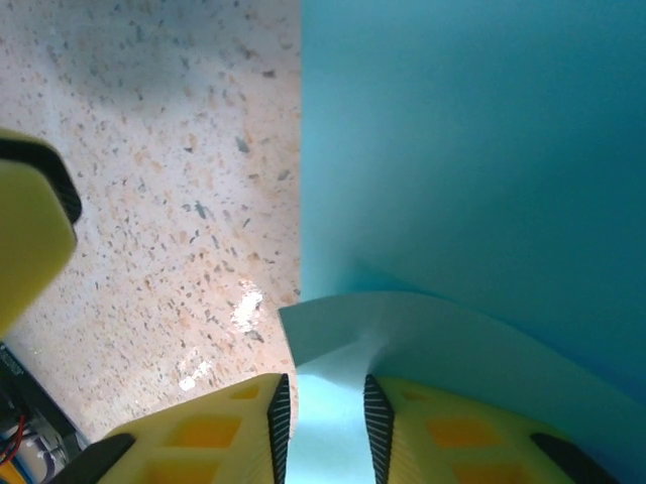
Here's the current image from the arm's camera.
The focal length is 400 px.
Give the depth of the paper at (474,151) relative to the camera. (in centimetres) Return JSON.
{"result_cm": 5.9}
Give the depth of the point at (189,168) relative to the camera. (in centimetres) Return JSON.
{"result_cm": 10.3}
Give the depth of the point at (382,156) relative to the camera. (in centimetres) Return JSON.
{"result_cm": 6.8}
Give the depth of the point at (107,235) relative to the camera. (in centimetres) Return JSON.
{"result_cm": 14.7}
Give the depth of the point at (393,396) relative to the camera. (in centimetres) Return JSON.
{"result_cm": 7.6}
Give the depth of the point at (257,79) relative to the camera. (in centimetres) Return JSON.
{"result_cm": 7.9}
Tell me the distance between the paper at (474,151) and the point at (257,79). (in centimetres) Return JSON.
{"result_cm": 4.6}
